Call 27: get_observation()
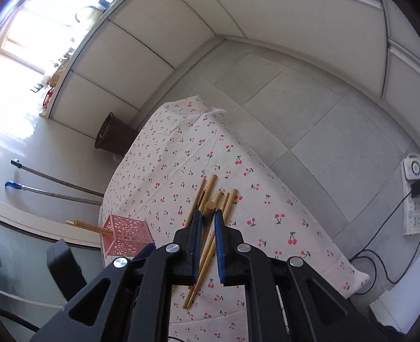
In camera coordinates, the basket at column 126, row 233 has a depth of 30.5 centimeters.
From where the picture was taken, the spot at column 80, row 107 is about 87.6 centimeters away.
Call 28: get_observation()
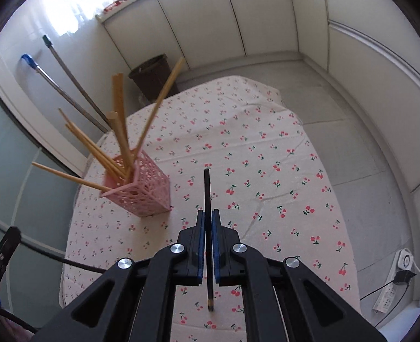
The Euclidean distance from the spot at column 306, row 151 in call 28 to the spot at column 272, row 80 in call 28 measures 79.6 centimeters.
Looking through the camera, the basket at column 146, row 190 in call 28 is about 22.5 centimeters away.
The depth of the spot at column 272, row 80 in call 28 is 85.0 centimeters.
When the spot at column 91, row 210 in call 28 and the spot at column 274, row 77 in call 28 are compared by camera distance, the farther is the spot at column 274, row 77 in call 28.
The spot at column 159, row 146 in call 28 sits 37.4 centimeters from the camera.
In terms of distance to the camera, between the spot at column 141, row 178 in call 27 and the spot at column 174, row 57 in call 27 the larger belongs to the spot at column 174, row 57 in call 27.
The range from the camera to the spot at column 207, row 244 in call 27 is 26.5 centimeters.
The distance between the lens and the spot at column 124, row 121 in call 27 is 114.3 centimeters.
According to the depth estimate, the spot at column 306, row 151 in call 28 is 26.2 centimeters from the camera.
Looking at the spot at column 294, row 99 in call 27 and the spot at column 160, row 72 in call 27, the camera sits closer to the spot at column 294, row 99 in call 27.
